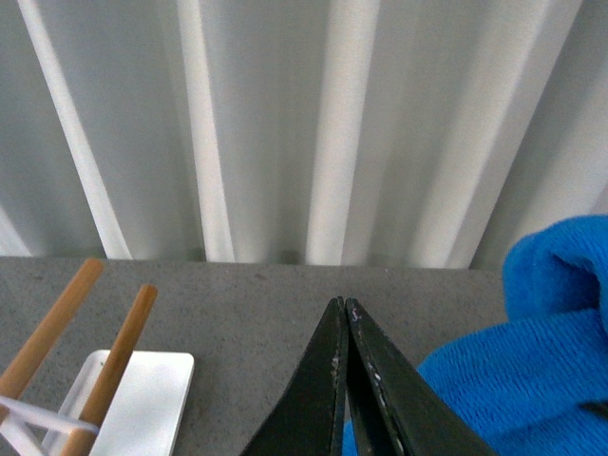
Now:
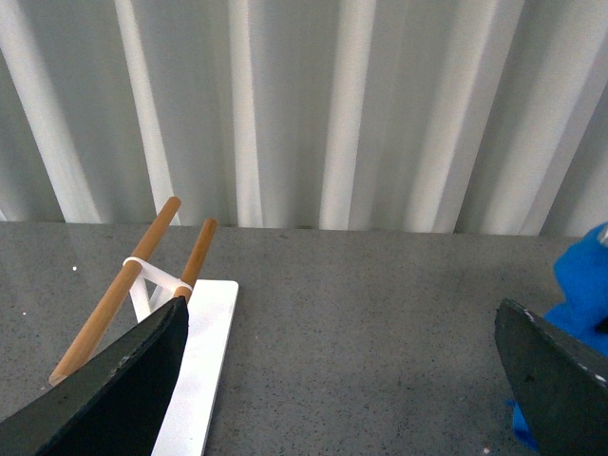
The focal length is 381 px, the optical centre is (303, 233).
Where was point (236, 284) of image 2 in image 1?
[190, 358]
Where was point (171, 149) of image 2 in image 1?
[110, 171]
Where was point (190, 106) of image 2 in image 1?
[132, 115]
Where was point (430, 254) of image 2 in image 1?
[443, 301]
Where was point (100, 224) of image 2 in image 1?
[29, 258]
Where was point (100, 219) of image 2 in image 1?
[29, 251]
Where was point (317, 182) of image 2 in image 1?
[303, 209]
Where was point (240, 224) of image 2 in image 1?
[208, 258]
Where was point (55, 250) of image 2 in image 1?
out of view
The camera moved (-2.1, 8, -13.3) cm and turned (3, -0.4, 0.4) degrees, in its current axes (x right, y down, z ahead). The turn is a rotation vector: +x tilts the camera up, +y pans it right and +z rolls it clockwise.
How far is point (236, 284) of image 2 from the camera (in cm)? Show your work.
Same point in image 1: (190, 358)
Lens distortion: small
Corrected for the turn = (190, 358) rotated by (-3, 0.4, -0.4) degrees = (192, 381)
Disparity in y = 381 − 284 = 97 px
Pixels from centre = 381 − 233 = 148 px
Depth = (focal length × move down − pixels from centre × move ahead) / disparity = (381 × 8 − 148 × (-13.3)) / 97 = (3048 − (-1968.4)) / 97 = 5016.4 / 97 = 51.7 cm
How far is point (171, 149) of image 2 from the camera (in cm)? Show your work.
Same point in image 1: (110, 171)
Lens distortion: small
Corrected for the turn = (110, 171) rotated by (-3, 0.4, -0.4) degrees = (114, 193)
Disparity in x = 114 − 171 = -57 px
Pixels from centre = 114 − 303 = -189 px
Depth = (focal length × move right − pixels from centre × move ahead) / disparity = (381 × (-2.1) − (-189) × (-13.3)) / (-57) = (-800.1 − 2513.7) / (-57) = -3313.8 / (-57) = 58.1 cm
